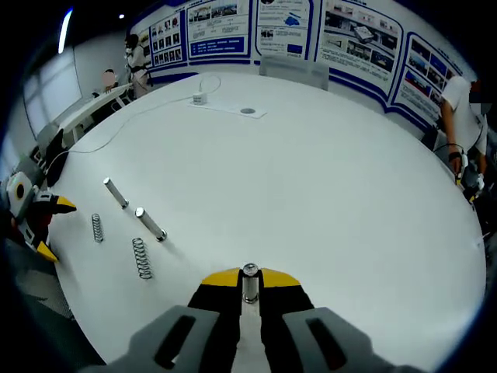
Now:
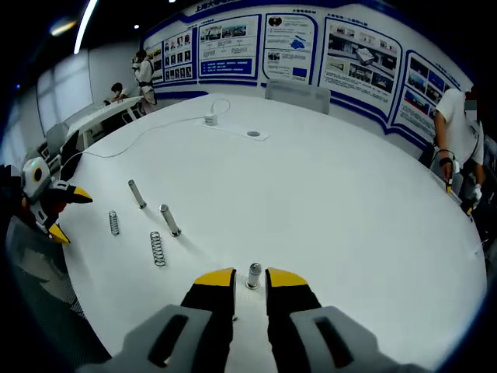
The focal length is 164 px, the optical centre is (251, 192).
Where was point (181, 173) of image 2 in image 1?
[165, 162]
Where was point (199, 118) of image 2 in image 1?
[187, 98]
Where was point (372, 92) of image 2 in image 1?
[371, 70]
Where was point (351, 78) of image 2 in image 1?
[349, 55]
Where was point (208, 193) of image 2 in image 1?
[196, 183]
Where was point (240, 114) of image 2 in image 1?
[232, 91]
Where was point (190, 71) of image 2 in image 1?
[180, 53]
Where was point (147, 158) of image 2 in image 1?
[131, 148]
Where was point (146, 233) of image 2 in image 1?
[129, 239]
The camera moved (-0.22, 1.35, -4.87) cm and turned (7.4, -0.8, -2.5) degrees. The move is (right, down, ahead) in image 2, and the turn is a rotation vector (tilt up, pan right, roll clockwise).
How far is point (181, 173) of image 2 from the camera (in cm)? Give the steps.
Match in image 1: (165, 162)
Lens distortion: too large to triangulate
Depth by eye ~ 32.5 cm
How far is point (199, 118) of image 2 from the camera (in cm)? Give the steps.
Match in image 1: (187, 98)
Lens distortion: too large to triangulate
Depth by eye ~ 59.5 cm
